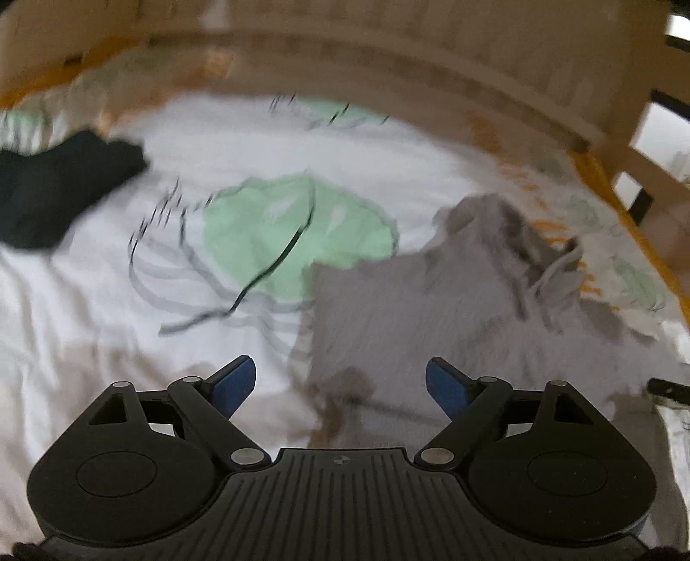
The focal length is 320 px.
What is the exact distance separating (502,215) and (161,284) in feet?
1.33

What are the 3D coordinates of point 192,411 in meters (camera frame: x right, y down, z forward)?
(-0.040, 0.033, 0.076)

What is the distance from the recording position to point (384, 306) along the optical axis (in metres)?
0.26

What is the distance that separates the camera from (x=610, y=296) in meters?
0.38

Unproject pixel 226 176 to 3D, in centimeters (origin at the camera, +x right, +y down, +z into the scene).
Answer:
(-15.1, -14.7, 38.4)

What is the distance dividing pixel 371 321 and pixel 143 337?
17.2cm

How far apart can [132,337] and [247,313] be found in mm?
92

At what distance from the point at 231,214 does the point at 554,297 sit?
37.8 centimetres

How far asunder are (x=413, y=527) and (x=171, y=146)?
0.52 m

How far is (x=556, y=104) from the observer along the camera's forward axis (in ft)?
2.52

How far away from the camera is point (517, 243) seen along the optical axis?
37.0cm

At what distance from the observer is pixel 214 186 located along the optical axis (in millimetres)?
362

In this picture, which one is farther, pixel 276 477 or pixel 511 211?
pixel 511 211

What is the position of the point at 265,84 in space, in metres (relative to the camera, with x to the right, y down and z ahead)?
(-0.197, -0.530, 0.696)

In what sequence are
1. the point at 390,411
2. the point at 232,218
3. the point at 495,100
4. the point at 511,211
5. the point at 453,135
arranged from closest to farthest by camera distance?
the point at 390,411
the point at 232,218
the point at 511,211
the point at 453,135
the point at 495,100

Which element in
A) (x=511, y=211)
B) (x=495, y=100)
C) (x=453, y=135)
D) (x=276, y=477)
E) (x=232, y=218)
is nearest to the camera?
(x=276, y=477)

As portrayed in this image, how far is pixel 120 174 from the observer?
0.31m

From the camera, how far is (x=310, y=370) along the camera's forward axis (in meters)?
0.20

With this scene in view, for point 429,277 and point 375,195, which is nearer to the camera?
point 429,277

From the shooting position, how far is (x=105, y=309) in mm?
204

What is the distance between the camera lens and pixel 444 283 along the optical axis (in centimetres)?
29.3

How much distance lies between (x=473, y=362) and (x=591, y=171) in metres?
0.97

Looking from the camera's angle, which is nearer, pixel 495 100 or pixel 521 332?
pixel 521 332
